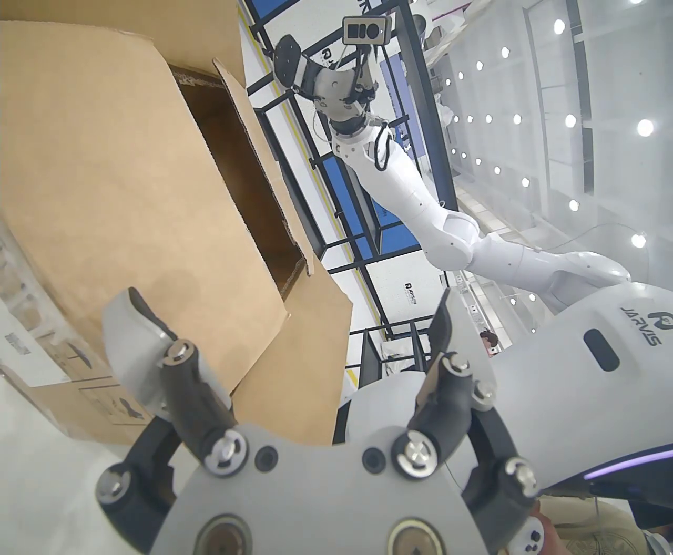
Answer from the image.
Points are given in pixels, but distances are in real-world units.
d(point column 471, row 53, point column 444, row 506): 5.93m.
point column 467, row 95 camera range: 4.26m.
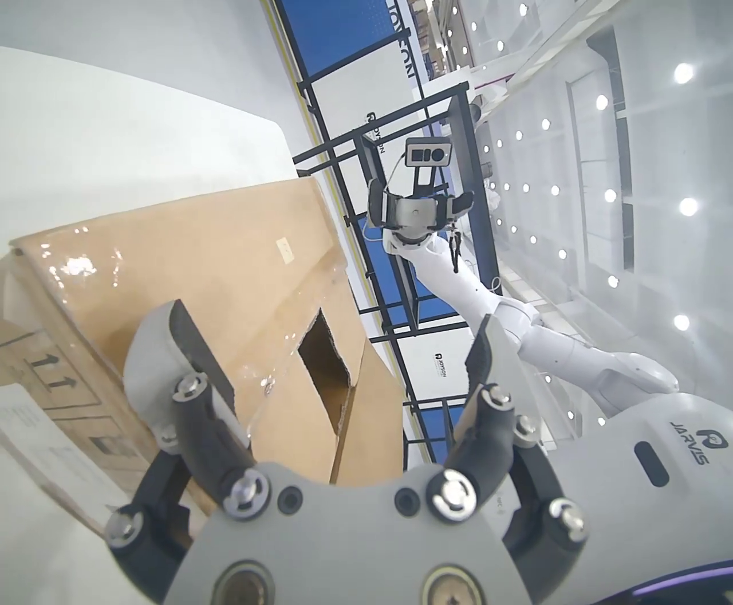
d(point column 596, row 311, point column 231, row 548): 5.60m.
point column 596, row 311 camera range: 4.10m.
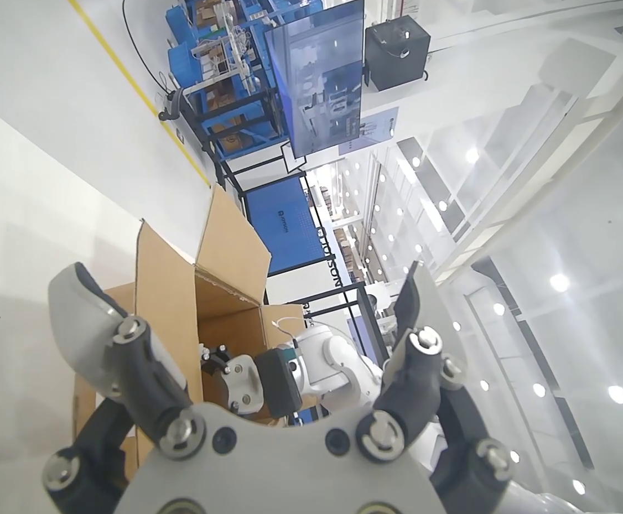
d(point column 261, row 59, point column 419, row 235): 4.73m.
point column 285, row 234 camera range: 3.74m.
